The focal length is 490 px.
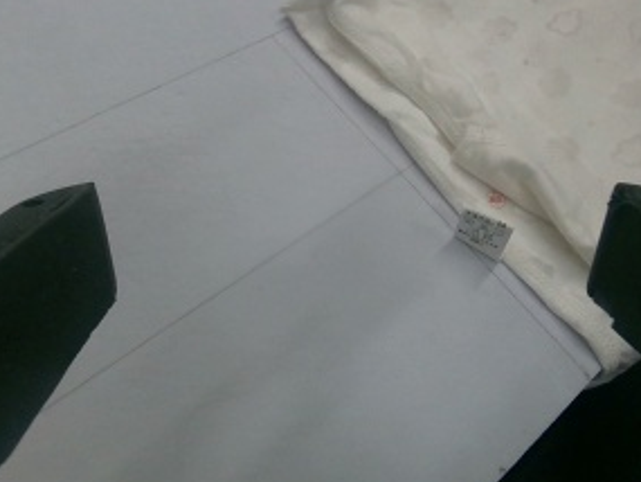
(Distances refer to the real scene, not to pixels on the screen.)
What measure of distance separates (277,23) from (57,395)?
0.610ft

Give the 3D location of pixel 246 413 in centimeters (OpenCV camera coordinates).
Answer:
(-2.4, 5.6, 15.8)

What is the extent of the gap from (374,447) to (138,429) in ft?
0.247

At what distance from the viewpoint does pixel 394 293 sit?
183 millimetres

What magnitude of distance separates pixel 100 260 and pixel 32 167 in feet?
0.419

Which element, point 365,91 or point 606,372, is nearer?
point 606,372

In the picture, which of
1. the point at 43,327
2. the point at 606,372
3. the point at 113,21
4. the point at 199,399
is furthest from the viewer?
the point at 113,21

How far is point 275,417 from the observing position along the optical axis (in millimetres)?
158

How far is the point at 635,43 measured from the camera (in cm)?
24.7

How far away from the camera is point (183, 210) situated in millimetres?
186

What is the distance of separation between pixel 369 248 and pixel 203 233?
0.209 ft

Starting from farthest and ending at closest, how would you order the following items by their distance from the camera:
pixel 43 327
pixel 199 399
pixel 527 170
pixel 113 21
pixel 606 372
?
pixel 113 21 > pixel 527 170 > pixel 606 372 > pixel 199 399 > pixel 43 327

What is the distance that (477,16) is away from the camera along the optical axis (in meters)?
0.246

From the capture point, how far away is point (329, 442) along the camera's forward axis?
15.7cm

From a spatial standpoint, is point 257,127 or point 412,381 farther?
point 257,127

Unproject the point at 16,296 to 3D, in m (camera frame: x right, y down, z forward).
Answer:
(-0.041, 0.007, 0.065)

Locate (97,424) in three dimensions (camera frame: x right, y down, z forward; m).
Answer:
(-0.069, 0.057, 0.150)

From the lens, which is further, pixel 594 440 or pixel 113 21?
pixel 113 21

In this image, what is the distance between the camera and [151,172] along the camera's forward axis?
0.628 ft

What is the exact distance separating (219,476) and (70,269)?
99mm

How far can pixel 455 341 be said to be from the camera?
7.01 inches

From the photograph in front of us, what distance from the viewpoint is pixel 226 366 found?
163 mm
